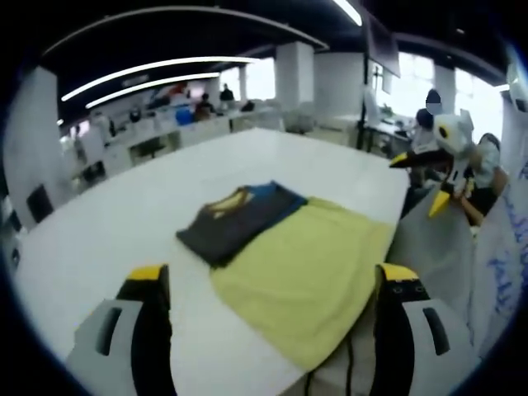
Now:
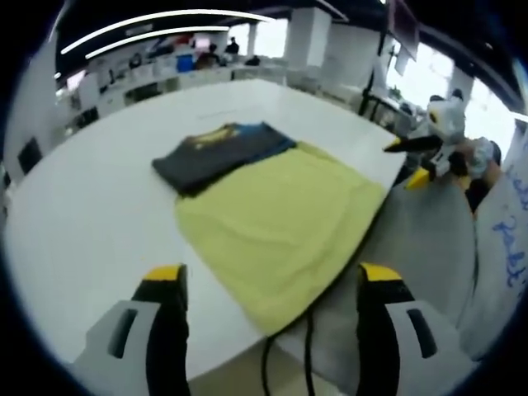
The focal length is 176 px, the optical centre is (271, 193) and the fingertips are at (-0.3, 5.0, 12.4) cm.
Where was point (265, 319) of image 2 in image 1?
[304, 360]
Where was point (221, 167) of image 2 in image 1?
[244, 236]
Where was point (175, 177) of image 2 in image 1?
[203, 250]
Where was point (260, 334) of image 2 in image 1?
[301, 372]
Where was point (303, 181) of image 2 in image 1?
[318, 238]
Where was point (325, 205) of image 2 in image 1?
[341, 258]
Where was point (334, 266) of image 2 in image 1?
[355, 309]
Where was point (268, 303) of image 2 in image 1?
[305, 347]
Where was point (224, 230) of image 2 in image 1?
[259, 295]
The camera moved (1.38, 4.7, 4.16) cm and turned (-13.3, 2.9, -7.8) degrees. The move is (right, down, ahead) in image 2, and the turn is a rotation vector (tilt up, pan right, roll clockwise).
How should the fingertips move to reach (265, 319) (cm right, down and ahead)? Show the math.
Match in image 1: (304, 360)
Lens distortion: too large to triangulate
Depth ≈ 15.9 cm
Right of the camera ≈ -0.6 cm
Down from the camera ≈ 14.1 cm
Offset = (right, down, depth) - fingertips = (-0.6, 14.1, 15.9) - (-0.3, 5.0, 12.4) = (-0.3, 9.1, 3.5) cm
Between the fingers? no
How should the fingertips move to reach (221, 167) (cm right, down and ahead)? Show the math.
Match in image 1: (244, 236)
Lens distortion: too large to triangulate
Depth ≈ 32.5 cm
Right of the camera ≈ -9.5 cm
Down from the camera ≈ -5.0 cm
Offset = (right, down, depth) - fingertips = (-9.5, -5.0, 32.5) - (-0.3, 5.0, 12.4) = (-9.2, -10.0, 20.1) cm
Between the fingers? no
